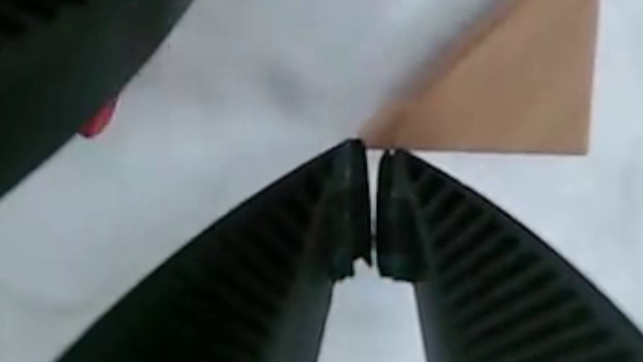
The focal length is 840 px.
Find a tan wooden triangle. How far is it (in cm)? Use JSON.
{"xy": [519, 75], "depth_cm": 13.5}
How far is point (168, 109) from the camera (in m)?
0.148
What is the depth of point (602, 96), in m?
0.146
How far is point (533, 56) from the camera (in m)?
0.134
